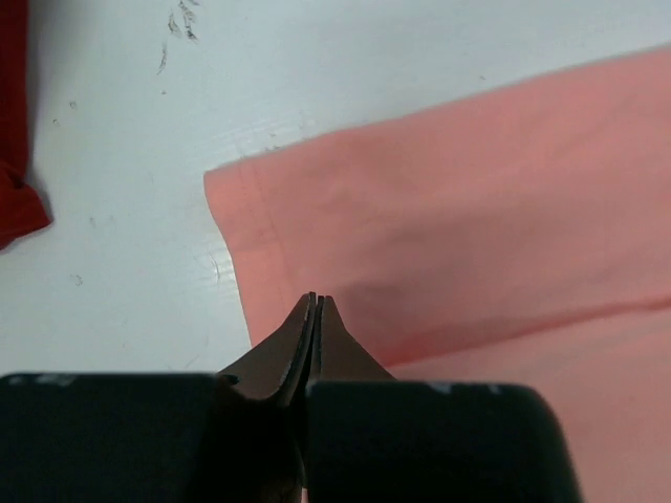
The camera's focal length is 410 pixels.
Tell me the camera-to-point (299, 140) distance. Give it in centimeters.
19.8
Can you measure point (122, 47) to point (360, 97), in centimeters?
12.4
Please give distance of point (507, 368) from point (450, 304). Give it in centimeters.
4.0
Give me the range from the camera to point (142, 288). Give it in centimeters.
20.6
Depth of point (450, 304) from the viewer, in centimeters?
19.2
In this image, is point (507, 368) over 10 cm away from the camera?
Yes
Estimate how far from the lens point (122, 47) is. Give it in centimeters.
20.5
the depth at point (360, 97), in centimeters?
19.5
